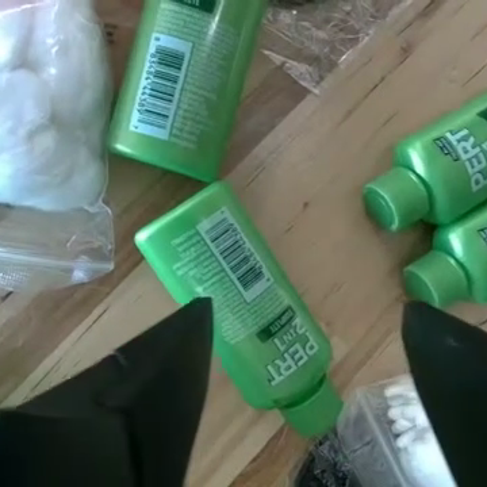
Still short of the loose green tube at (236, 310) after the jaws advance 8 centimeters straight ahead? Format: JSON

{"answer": false}

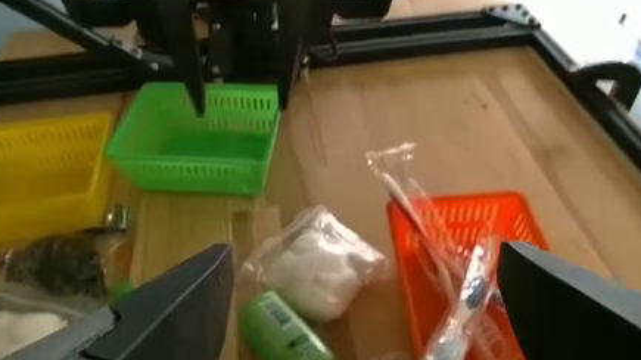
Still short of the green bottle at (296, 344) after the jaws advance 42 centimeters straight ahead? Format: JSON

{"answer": false}

